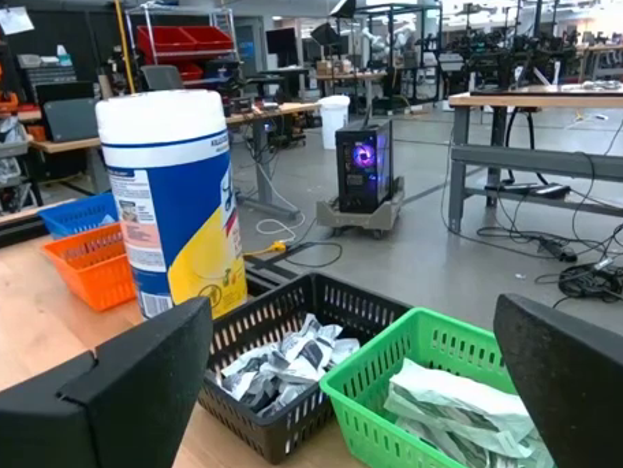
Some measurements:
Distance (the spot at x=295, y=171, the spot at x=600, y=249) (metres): 2.6
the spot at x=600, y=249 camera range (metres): 2.4
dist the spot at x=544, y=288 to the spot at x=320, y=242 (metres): 1.3
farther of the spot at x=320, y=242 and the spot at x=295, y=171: spot at x=295, y=171
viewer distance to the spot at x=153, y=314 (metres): 0.4
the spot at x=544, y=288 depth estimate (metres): 2.1
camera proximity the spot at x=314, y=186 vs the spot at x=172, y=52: spot at x=314, y=186
